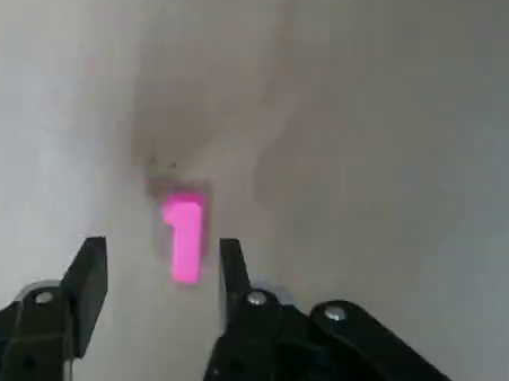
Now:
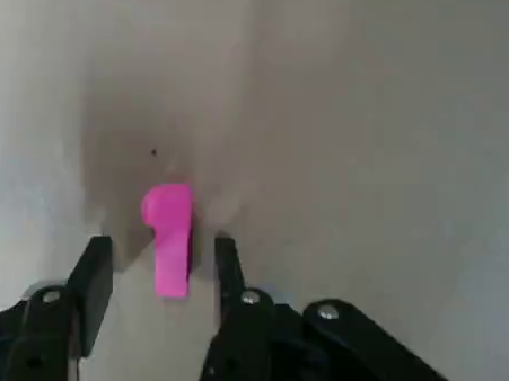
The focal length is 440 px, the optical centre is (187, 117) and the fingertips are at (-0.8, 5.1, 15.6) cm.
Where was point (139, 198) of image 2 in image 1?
[159, 202]
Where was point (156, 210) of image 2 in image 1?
[174, 211]
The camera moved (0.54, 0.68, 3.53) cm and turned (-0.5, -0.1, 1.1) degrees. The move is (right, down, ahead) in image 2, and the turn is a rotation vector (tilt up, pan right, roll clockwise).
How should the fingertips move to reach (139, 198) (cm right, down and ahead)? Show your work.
In image 1: (159, 202)
Lens distortion: small
Without the rotation = (159, 202) rotated by (0.5, 0.1, -1.1) degrees = (161, 199)
Shift in x = 161 - 139 = 22 px
Pixels from centre = 161 - 187 = -26 px
Depth = (focal length × move right - pixels from centre × move ahead) / shift = (440 × 0.54 - (-26) × 3.53) / 22 = (237.6 - (-91.78)) / 22 = 329.38 / 22 = 15.0 cm
Right of the camera = (x - centre x) × depth / focal length = (139 - 187) × 15.0 / 440 = -1.6 cm
Down from the camera = (y - centre y) × depth / focal length = (198 - 117) × 15.0 / 440 = 2.8 cm
From the fingertips = (right, down, depth) - fingertips = (-1.6, 2.8, 15.0) - (-0.8, 5.1, 15.6) = (-0.8, -2.3, -0.6) cm
Between the fingers? no
